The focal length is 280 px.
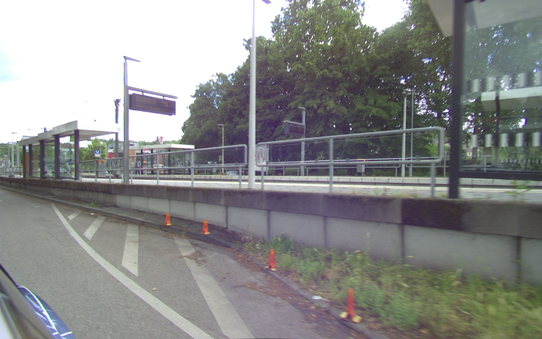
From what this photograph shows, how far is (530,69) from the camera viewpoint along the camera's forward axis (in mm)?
3083

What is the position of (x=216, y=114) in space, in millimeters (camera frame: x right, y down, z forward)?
(-7412, -7738, 41330)

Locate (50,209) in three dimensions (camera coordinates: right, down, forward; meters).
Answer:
(-8.79, 1.63, 11.47)

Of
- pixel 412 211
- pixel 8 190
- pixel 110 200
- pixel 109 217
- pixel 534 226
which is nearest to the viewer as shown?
pixel 534 226

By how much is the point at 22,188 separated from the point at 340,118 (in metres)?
26.0

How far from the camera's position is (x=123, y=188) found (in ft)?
30.4

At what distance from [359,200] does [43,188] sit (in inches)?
779

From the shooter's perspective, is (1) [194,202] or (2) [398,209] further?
(1) [194,202]

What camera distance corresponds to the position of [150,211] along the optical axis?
8340 mm

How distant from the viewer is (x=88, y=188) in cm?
1152

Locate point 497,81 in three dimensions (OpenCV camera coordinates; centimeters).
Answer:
(267, -98, 326)

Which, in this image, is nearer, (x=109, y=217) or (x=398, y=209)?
(x=398, y=209)

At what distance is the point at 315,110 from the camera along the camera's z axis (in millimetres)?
27499

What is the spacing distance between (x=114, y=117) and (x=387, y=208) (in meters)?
24.9

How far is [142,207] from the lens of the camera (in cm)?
863

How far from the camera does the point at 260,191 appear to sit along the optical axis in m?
5.34

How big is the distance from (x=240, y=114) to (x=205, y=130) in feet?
23.6

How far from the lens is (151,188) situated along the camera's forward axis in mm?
8031

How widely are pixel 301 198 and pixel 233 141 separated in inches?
1220

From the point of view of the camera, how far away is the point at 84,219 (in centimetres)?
887

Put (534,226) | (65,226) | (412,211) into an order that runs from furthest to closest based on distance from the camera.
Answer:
(65,226) → (412,211) → (534,226)

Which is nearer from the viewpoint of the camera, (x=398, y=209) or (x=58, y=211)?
(x=398, y=209)

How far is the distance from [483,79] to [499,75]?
187 millimetres
